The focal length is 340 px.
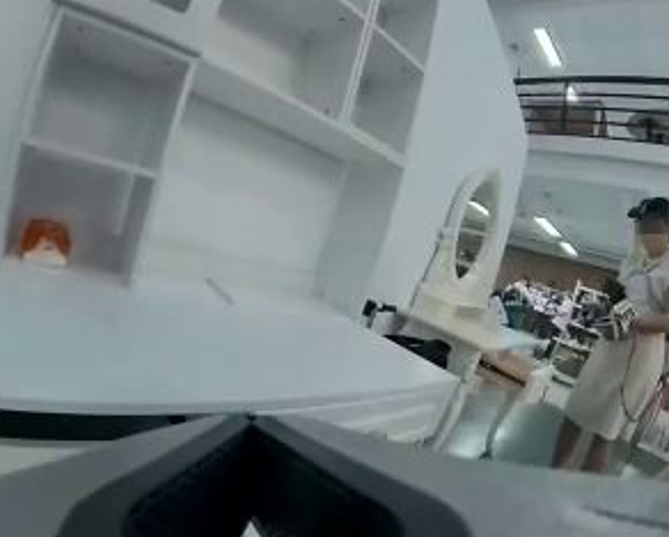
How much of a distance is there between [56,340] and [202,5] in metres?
0.626

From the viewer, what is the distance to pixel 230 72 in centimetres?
59.6

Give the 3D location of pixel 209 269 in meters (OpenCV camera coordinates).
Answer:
(-0.350, 0.006, 0.935)

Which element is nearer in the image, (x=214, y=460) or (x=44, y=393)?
(x=214, y=460)

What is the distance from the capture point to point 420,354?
1216mm

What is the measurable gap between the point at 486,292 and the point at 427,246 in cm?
90.6

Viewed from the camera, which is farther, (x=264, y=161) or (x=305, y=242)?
(x=305, y=242)

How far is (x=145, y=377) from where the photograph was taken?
1.187 ft

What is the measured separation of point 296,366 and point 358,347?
0.262 meters

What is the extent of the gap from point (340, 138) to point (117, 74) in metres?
0.589

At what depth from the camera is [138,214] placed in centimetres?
60.9

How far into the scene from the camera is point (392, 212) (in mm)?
1049

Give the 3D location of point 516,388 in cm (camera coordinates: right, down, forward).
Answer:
(73.2, 47.2, 134.1)

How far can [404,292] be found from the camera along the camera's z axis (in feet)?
5.381

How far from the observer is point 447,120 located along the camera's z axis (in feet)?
5.018

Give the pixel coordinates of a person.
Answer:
(633, 343)

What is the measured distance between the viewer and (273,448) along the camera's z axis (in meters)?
0.096
